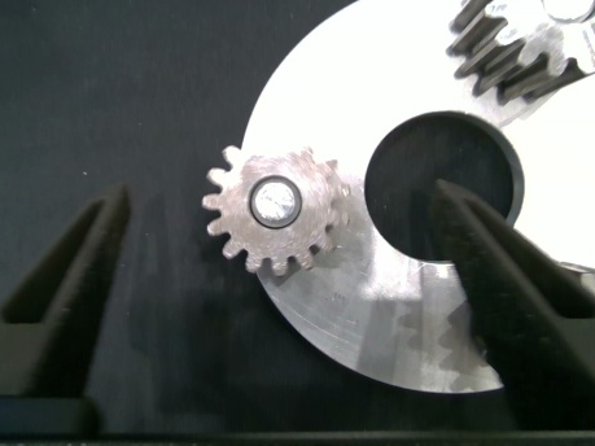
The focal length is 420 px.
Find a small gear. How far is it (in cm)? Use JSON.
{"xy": [283, 191], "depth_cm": 12.5}
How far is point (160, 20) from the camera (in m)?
0.159
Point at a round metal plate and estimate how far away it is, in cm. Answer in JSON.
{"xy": [375, 305], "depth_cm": 14.1}
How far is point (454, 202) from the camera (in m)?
0.112
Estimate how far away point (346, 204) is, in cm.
14.0
